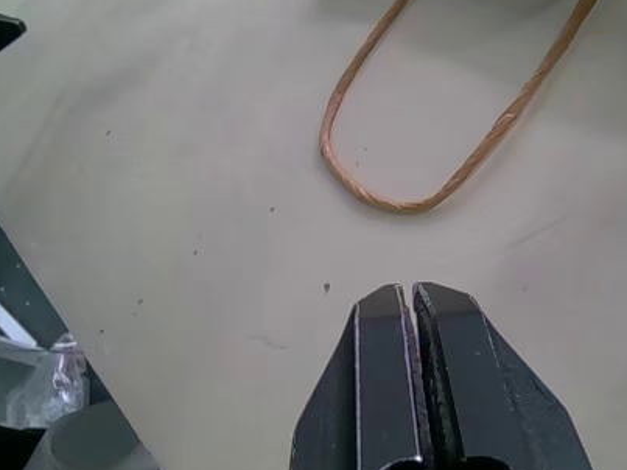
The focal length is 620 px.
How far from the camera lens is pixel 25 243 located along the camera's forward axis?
1.003 feet

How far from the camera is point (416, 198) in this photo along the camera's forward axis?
18.1 centimetres

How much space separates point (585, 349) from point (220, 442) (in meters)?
0.108

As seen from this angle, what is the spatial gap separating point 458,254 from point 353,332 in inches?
3.60

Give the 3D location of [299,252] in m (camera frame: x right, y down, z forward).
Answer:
(-0.004, 0.006, 0.199)

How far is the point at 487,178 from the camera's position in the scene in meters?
0.169

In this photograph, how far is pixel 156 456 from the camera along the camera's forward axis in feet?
0.640

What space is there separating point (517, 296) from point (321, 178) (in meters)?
0.084

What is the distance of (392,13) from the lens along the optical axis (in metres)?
0.222

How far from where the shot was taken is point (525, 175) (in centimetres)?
16.3

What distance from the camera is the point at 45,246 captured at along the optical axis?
0.966 feet

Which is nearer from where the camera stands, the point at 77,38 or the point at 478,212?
the point at 478,212

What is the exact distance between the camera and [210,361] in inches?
7.88

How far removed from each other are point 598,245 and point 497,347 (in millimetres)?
83

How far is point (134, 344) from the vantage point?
227 millimetres

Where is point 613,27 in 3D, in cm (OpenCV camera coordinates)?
(8.4, -5.8, 16.7)

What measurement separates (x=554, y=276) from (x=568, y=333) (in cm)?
1.5

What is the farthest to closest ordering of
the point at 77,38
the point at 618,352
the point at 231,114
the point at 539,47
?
the point at 77,38 → the point at 231,114 → the point at 539,47 → the point at 618,352

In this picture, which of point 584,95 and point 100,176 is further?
point 100,176

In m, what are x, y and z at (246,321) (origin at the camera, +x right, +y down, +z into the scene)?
(-0.021, 0.028, 0.199)

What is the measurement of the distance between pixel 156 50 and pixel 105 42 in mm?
55

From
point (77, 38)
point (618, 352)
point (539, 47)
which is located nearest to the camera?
point (618, 352)

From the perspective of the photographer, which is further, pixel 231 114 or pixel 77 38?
pixel 77 38
